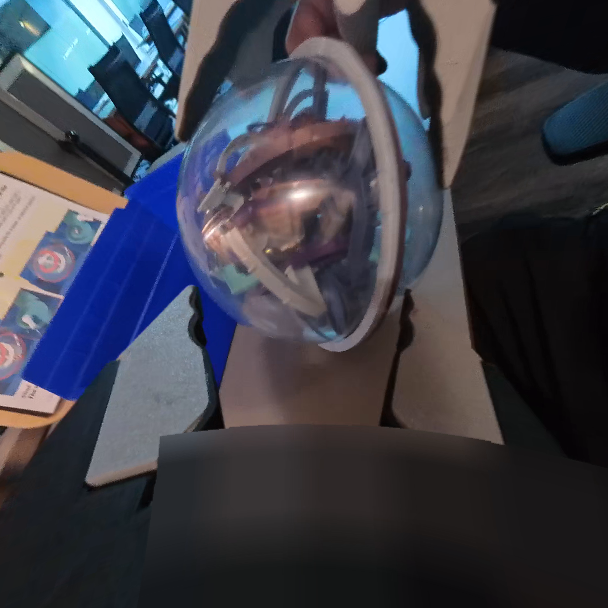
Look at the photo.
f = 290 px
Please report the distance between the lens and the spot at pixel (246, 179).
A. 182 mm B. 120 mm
B. 120 mm
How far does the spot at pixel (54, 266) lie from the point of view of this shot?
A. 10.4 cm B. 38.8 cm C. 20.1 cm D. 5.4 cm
B. 38.8 cm
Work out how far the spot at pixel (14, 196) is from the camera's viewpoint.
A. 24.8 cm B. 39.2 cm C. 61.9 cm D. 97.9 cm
B. 39.2 cm
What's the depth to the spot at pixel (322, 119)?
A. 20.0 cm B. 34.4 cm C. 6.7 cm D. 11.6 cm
D. 11.6 cm
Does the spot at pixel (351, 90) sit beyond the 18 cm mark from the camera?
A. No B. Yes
A. No
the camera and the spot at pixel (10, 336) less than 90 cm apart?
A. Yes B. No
A. Yes
